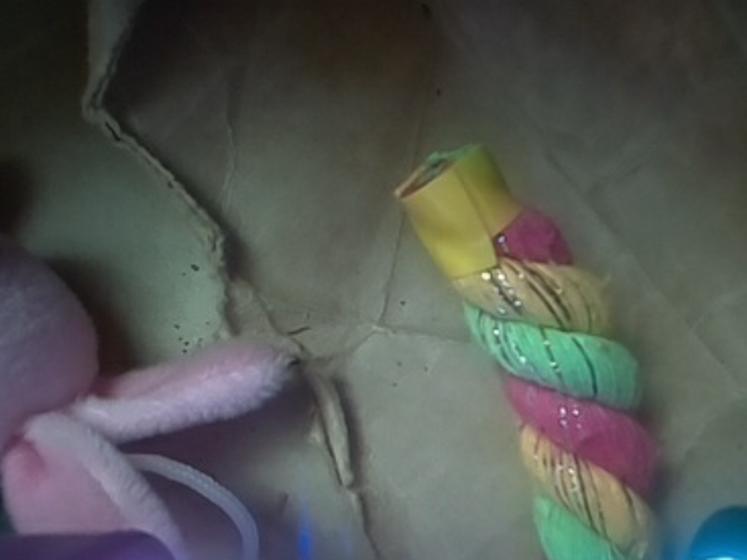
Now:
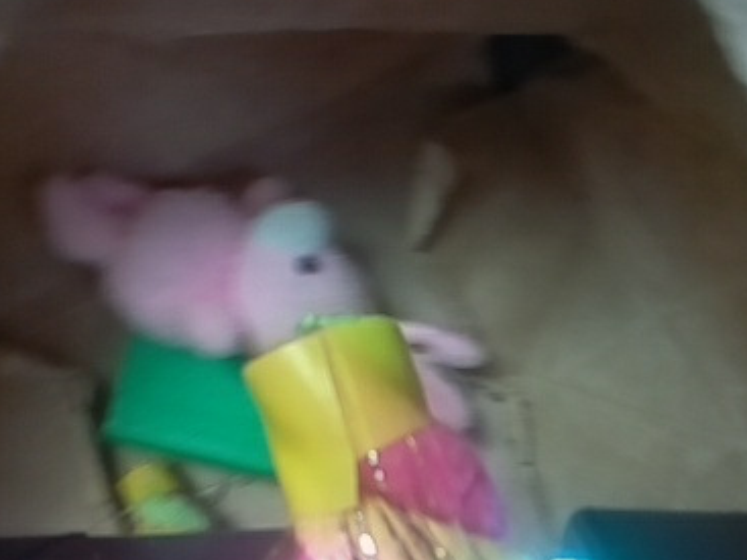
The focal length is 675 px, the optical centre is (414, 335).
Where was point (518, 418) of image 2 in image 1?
[340, 402]
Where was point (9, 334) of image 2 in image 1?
out of view
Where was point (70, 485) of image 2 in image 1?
out of view
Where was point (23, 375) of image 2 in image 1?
out of view
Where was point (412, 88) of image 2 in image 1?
out of view
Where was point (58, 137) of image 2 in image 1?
out of view
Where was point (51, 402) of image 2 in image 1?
out of view
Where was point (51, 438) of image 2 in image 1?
out of view
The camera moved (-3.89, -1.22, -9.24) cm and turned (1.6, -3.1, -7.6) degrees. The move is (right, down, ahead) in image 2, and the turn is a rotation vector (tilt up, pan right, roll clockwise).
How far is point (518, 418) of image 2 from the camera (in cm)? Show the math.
In image 1: (340, 402)
Lens distortion: small
Corrected for the turn = (340, 402) rotated by (-1.6, 3.1, 7.6) degrees = (367, 413)
Shift in x = 367 − 518 = -151 px
Pixels from centre = 367 − 414 = -47 px
Depth = (focal length × move right − pixels from centre × move ahead) ÷ shift = (675 × (-3.89) − (-47) × (-9.24)) ÷ (-151) = (-2625.75 − 434.28) ÷ (-151) = -3060.03 ÷ (-151) = 20.3 cm
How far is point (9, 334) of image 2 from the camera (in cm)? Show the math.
In image 1: out of view, so can't triangulate
Estimated depth ≈ 20.0 cm
